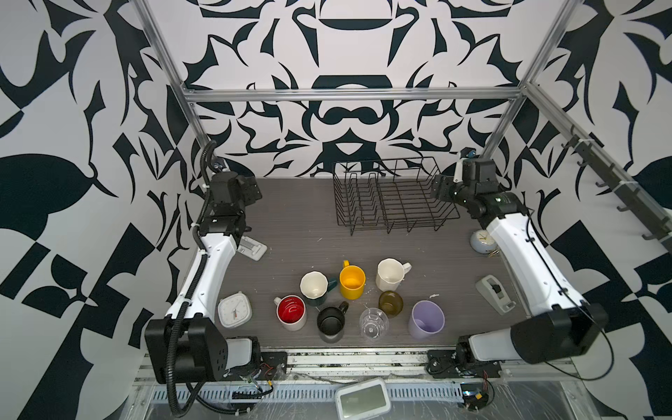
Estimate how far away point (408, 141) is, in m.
1.145
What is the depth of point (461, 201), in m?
0.635
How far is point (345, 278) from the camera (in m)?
0.899
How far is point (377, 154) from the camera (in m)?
1.188
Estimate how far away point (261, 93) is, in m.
0.967
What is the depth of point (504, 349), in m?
0.543
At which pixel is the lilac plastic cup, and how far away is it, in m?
(424, 321), 0.829 m
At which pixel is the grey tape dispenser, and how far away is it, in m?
(489, 286), 0.864 m
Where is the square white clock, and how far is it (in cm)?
(240, 311), 82.5 cm
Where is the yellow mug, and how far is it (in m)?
(352, 279), 0.902 m
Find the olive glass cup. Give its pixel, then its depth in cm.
(391, 303), 85.9 cm
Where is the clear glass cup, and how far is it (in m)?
(374, 322), 0.830 m
